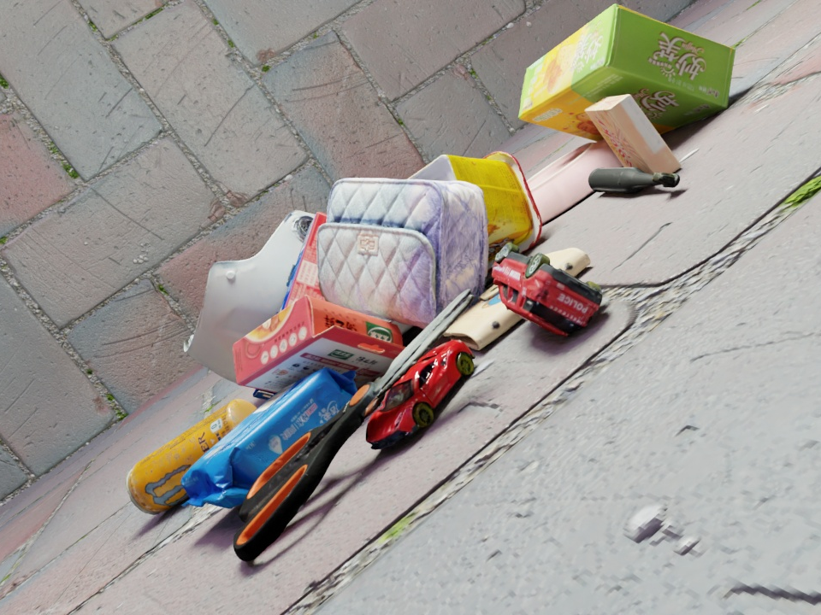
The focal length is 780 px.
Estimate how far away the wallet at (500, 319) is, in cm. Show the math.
Opposite edges: (461, 340), (575, 247)
Real size parallel to the image plane ≈ 12.0 cm
Apparent size = √((575 - 461)² + (340 - 247)²) = 147 px
Depth = focal length × real size / apparent size = 780 × 12.0 / 147 = 63.7 cm
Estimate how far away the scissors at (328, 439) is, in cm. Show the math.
Opposite edges: (470, 290), (244, 562)
Real size parallel to the image plane ≈ 23.0 cm
Apparent size = √((470 - 244)² + (562 - 290)²) = 354 px
Depth = focal length × real size / apparent size = 780 × 23.0 / 354 = 50.7 cm
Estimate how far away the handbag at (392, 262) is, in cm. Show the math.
Opposite edges: (317, 252), (489, 252)
Real size parallel to the image plane ≈ 16.1 cm
Apparent size = 489 - 317 = 172 px
Depth = focal length × real size / apparent size = 780 × 16.1 / 172 = 73.0 cm
